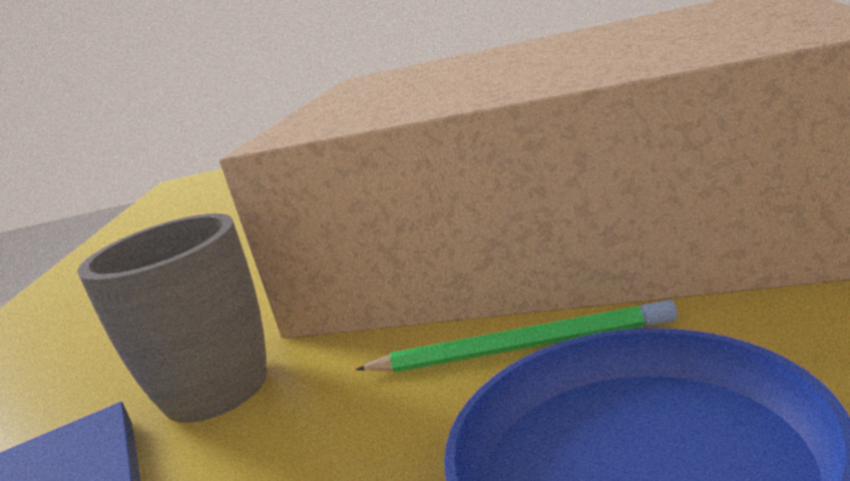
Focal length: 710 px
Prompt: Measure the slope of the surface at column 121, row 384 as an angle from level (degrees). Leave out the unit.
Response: 0

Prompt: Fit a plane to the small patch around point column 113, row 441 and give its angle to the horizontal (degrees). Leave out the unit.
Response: 0

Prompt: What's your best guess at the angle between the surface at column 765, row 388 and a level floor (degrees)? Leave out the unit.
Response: 63

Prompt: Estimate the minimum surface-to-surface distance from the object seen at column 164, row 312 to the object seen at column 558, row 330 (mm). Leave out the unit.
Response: 40

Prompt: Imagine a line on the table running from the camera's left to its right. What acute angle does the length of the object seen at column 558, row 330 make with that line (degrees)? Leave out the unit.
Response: 2

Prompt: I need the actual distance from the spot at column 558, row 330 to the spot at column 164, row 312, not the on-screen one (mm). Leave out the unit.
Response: 144

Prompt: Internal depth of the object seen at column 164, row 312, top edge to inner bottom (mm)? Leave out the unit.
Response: 62

